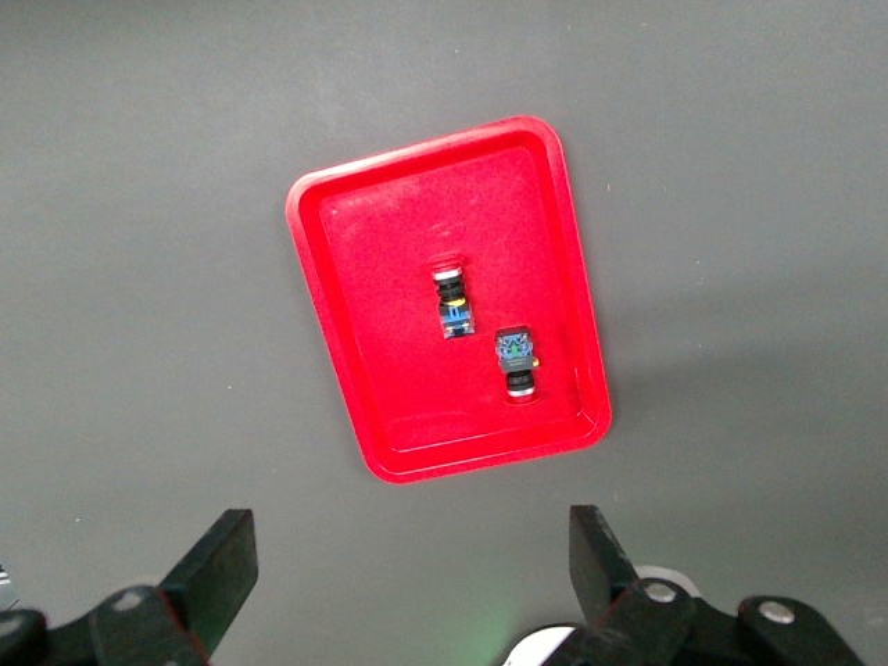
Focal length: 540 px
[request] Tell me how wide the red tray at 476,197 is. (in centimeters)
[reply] around 26.6 centimeters
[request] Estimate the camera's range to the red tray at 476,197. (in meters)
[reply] around 0.520 meters
